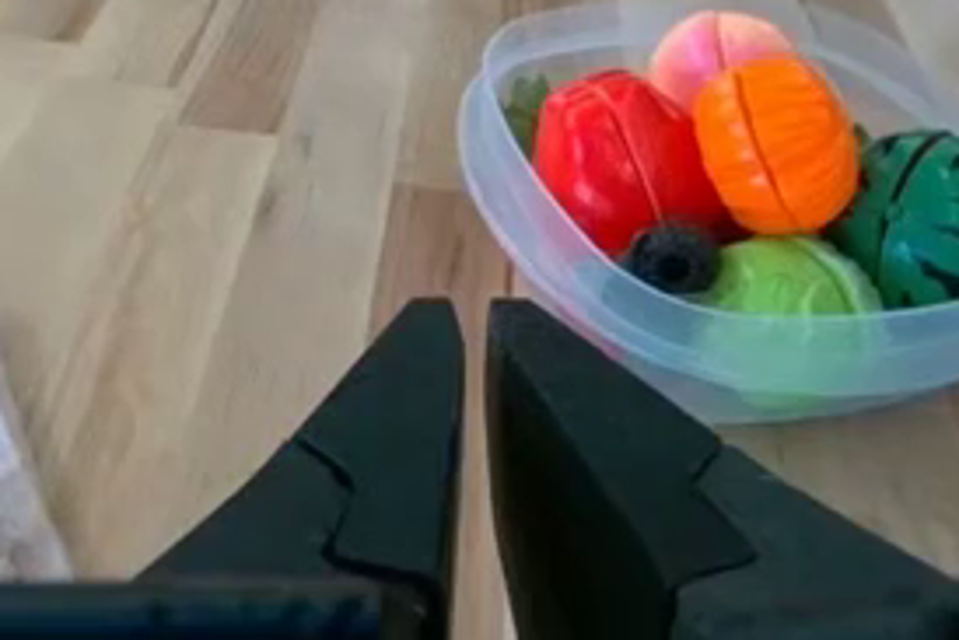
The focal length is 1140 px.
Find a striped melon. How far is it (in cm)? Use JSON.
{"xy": [943, 232], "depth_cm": 31.0}
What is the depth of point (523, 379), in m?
0.09
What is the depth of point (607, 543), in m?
0.07
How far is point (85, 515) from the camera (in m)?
0.28
